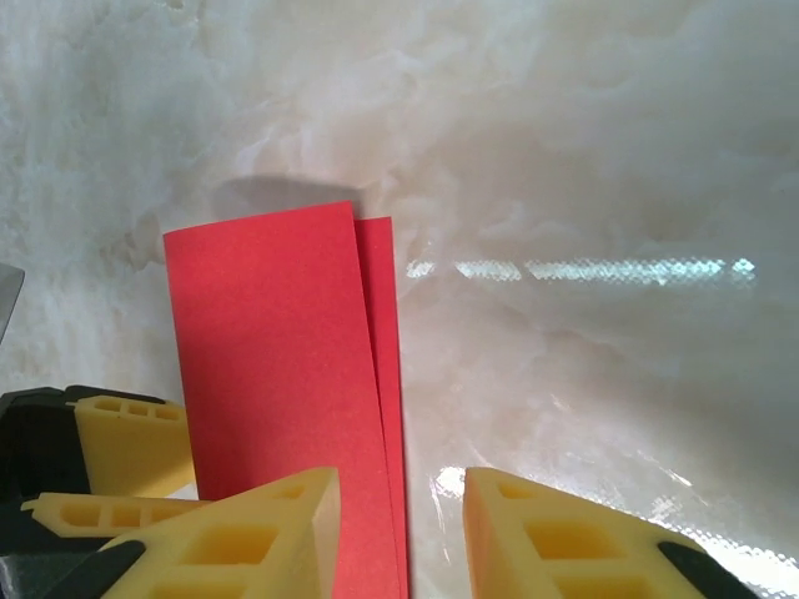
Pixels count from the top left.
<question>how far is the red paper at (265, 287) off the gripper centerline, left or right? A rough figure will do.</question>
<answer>Left by 0.04 m</answer>
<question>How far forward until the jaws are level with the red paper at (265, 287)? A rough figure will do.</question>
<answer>0.08 m</answer>
